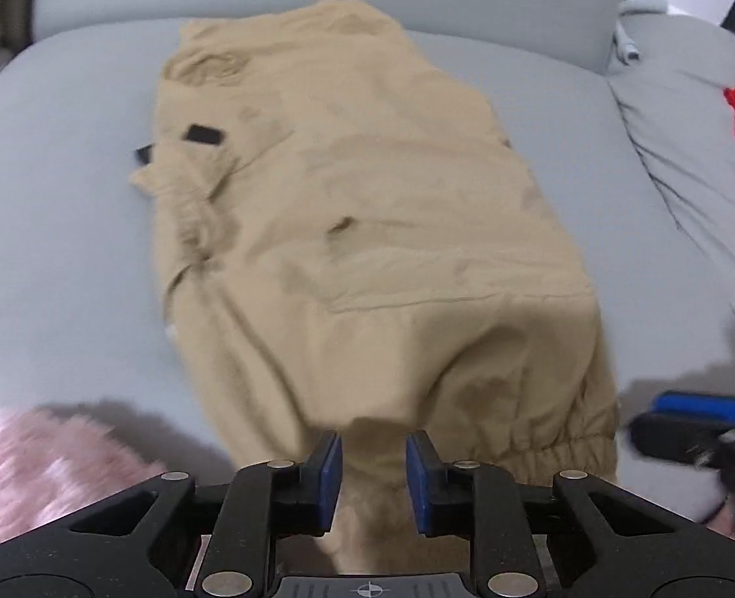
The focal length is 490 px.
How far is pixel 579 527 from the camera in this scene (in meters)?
0.073

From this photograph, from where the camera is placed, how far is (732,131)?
0.449m

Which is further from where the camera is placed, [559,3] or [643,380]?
[559,3]

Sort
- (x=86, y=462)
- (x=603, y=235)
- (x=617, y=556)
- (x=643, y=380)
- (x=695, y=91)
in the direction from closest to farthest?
(x=617, y=556) → (x=86, y=462) → (x=643, y=380) → (x=603, y=235) → (x=695, y=91)

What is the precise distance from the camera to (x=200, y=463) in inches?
9.24

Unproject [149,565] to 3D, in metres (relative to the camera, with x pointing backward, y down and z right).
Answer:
(-0.060, 0.039, -0.033)

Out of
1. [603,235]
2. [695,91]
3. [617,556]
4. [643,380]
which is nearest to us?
[617,556]

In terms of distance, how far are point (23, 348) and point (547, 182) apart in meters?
0.437

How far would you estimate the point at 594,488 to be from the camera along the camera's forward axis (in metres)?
0.085

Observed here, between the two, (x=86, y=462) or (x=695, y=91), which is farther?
(x=695, y=91)

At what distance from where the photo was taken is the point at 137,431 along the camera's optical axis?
9.38 inches

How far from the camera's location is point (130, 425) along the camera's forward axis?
0.240 meters

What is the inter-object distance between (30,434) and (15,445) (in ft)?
0.035

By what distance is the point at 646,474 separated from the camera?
245 millimetres

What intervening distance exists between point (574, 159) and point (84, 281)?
0.451 meters

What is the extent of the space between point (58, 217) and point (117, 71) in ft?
0.767

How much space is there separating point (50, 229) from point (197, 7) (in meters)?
0.435

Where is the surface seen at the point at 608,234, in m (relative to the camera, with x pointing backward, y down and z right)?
(-0.384, -0.059, 0.209)

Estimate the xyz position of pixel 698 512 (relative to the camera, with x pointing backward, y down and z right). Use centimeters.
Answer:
(-23.1, 13.0, 20.9)

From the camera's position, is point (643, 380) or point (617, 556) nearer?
point (617, 556)

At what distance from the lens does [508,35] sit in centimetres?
60.3

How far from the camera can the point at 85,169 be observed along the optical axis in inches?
13.69
